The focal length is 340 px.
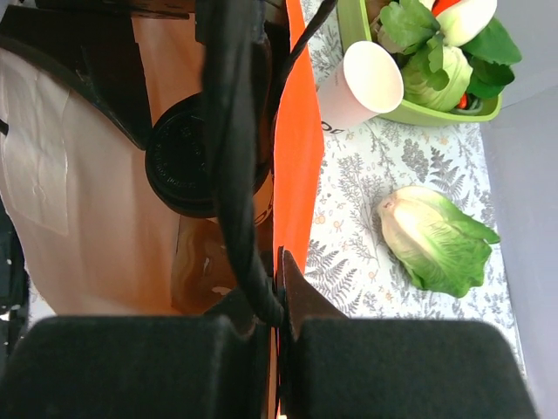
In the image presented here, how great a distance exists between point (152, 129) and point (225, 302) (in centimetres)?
17.8

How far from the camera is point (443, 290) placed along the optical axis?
49.4 cm

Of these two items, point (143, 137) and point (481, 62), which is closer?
point (143, 137)

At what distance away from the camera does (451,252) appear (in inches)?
17.70

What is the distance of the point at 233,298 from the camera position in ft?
0.304

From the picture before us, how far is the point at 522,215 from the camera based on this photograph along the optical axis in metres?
0.607

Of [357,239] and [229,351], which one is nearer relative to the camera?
[229,351]

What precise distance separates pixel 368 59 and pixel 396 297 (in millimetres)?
324

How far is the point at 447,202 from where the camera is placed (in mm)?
467

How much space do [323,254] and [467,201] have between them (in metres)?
0.318

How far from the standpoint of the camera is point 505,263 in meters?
0.629

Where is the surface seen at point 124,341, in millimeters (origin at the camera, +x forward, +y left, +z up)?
(33, 15, -12)

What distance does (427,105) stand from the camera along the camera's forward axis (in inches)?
18.72

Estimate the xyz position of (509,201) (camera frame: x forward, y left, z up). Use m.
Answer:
(0.627, -0.426, 0.022)

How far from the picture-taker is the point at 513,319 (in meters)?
0.597

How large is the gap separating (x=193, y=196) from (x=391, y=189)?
1.248 feet

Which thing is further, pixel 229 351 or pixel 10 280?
pixel 10 280
